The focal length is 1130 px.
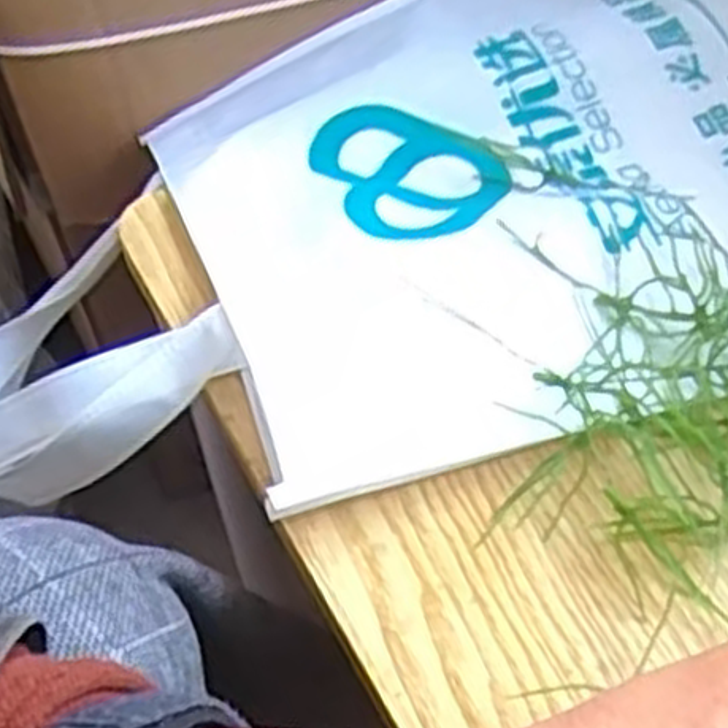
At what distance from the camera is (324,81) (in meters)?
0.550

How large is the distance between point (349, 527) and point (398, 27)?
0.950 feet

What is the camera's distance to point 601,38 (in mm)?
539

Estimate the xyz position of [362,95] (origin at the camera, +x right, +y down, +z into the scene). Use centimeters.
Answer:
(0.1, -11.9, 52.7)

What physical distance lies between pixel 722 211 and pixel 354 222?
155mm

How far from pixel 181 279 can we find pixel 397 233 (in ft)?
0.295

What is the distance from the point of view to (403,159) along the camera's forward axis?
50.5 cm

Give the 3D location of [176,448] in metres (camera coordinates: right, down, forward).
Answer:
(-0.138, 0.065, 0.856)

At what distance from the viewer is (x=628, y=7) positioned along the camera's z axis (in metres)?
0.551

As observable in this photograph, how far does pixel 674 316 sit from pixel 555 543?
0.102 metres

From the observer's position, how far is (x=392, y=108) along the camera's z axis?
0.519 meters

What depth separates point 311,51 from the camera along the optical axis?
1.936 ft

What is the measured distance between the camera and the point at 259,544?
18.32 inches

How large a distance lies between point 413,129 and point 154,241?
0.411 ft

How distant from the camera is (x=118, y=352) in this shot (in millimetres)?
441

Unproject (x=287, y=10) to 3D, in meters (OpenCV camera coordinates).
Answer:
(-0.035, -0.171, 0.580)

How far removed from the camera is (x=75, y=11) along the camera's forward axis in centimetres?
54.0
